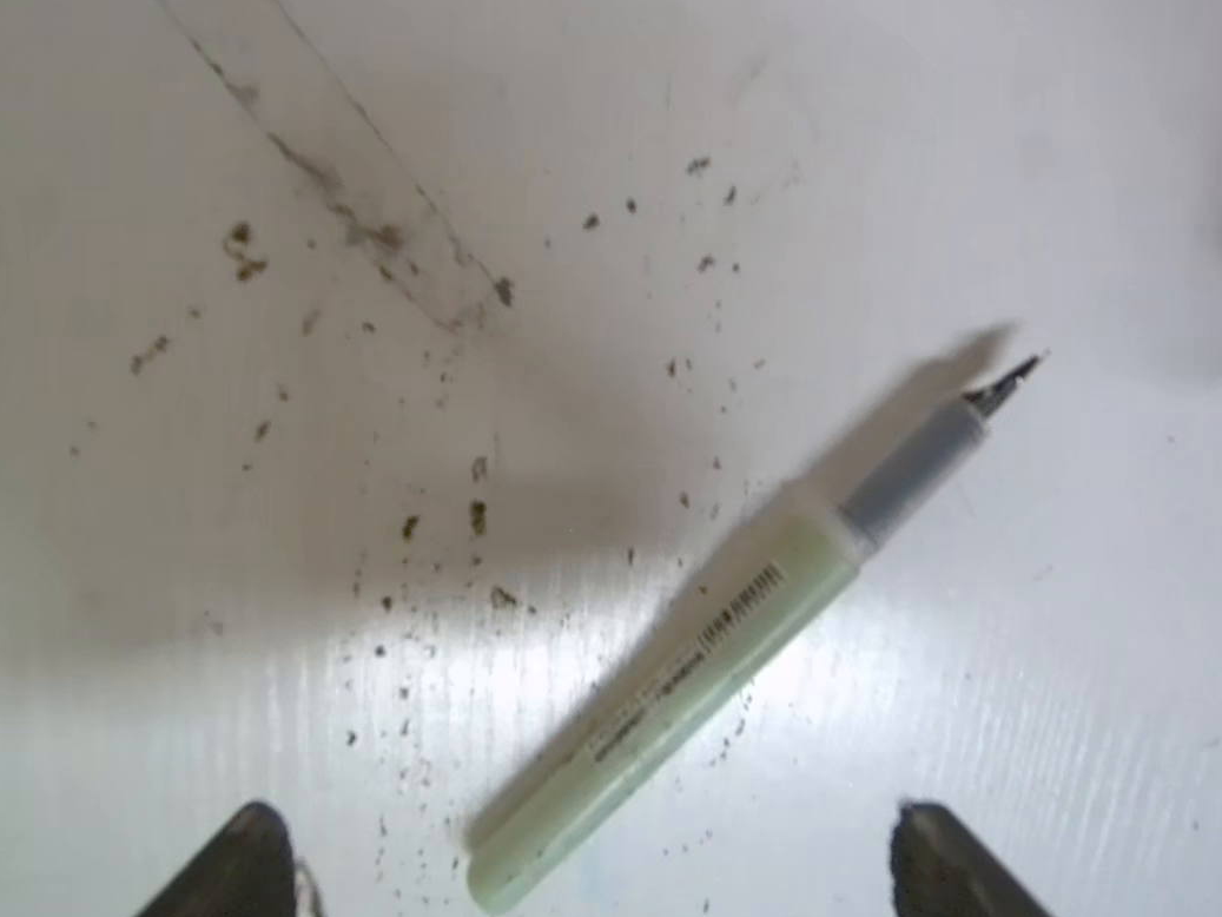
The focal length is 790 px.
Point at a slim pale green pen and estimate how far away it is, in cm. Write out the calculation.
Pixel: (698, 665)
Opposite edges: (469, 884), (989, 384)
Size in the image = √((989 - 469)² + (884 - 384)²) = 721 px
True size ≈ 11.8 cm
Distance = focal length · true size / size in the image = 790 · 11.8 / 721 = 12.9 cm
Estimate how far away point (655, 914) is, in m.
0.142
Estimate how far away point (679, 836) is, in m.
0.139
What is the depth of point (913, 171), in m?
0.122
